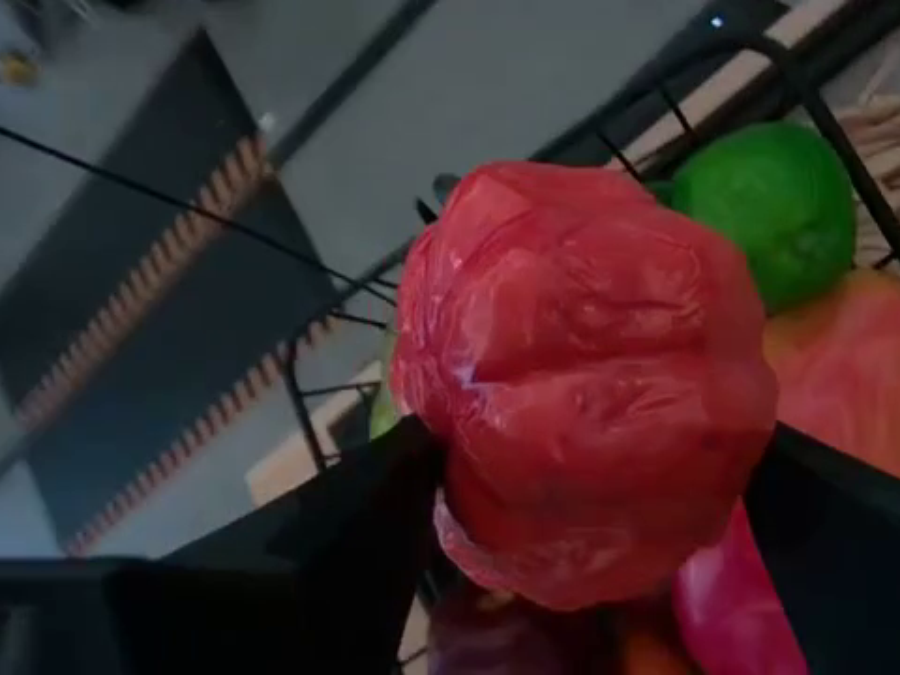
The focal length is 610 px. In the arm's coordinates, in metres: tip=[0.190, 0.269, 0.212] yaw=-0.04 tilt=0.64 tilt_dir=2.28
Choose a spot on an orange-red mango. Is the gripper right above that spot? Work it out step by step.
Orange-red mango: at (850, 383)
Spot straight below the gripper: (596, 448)
Gap right in the image ~ 0.041 m
Gap up in the image ~ 0.014 m
Image right, in the arm's axes = (cos(yaw), sin(yaw)) = (cos(-0.04), sin(-0.04)) = (0.999, -0.040)
Image up, in the arm's axes = (-sin(yaw), cos(yaw)) = (0.040, 0.999)
Move = gap right * image right + gap up * image up = 0.041 * (0.999, -0.040) + 0.014 * (0.040, 0.999) = (0.042, 0.012) m
Goal = tip + move = (0.190, 0.269) + (0.042, 0.012) = (0.232, 0.281) m
Distance to move = sqrt(0.042**2 + 0.012**2) = 0.044 m
Lined up (within 0.02 m)? 0.044 >= 0.02, so no
